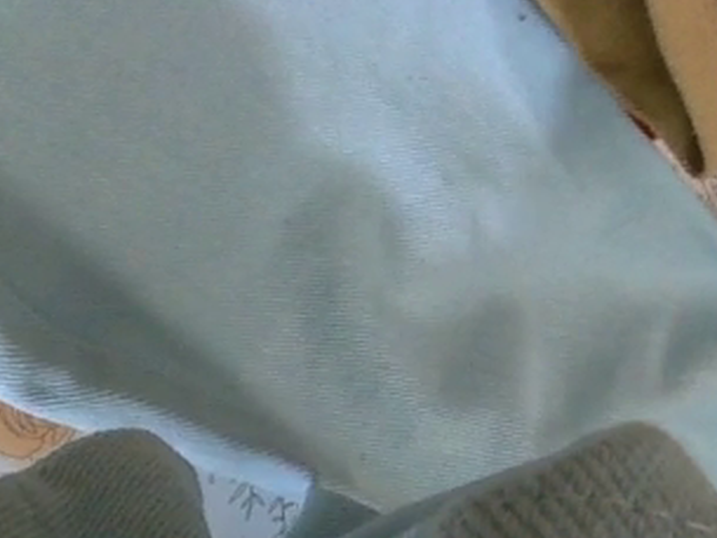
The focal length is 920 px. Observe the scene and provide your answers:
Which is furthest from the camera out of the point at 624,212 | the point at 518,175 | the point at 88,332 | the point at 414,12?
the point at 624,212

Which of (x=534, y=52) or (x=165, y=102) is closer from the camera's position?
(x=165, y=102)

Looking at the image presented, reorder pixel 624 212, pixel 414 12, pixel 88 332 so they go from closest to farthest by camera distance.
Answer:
1. pixel 88 332
2. pixel 414 12
3. pixel 624 212

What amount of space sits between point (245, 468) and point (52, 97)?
0.116 meters

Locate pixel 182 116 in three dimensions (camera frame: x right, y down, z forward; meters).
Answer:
(-0.048, -0.041, 0.257)

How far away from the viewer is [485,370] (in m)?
0.323

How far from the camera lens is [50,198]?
9.35 inches

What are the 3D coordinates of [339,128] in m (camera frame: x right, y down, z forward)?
(-0.005, -0.043, 0.284)

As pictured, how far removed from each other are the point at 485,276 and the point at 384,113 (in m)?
0.069

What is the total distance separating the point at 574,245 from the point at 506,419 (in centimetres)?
7.1

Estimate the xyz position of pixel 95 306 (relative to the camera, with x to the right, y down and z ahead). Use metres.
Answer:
(-0.069, 0.010, 0.244)

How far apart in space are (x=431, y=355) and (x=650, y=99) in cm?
10.9

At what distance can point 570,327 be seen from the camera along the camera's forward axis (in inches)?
13.61

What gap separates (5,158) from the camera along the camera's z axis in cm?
23.2

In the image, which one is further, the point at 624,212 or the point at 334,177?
the point at 624,212

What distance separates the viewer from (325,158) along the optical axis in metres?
0.283

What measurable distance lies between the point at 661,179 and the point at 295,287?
174 millimetres

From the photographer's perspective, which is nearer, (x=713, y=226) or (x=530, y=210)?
(x=530, y=210)

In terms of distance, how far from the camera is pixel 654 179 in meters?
0.368

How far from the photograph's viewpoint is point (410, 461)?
0.306m

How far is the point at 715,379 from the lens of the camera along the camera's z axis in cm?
39.2

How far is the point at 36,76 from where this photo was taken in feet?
0.771

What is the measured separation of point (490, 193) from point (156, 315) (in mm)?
127
